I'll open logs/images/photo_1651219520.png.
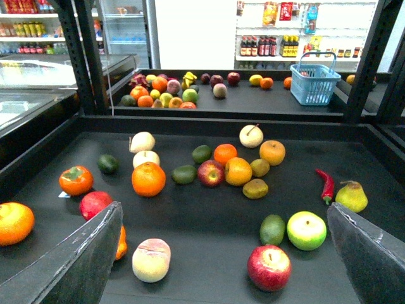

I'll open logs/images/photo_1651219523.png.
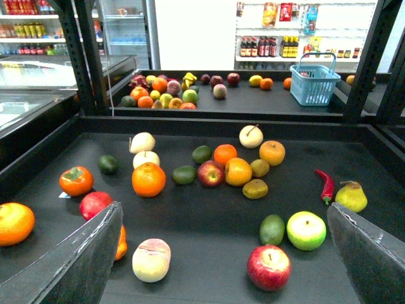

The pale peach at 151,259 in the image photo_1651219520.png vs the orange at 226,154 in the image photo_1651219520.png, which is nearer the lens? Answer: The pale peach, I think.
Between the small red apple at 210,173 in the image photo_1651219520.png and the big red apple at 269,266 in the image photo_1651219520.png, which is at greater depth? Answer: The small red apple is more distant.
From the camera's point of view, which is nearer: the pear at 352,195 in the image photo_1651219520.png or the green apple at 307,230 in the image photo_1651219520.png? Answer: Looks like the green apple.
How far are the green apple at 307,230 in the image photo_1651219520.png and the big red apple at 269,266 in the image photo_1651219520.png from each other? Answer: Straight line: 14.3 centimeters.
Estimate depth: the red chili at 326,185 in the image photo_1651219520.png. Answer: Somewhere near 75.7 centimeters.
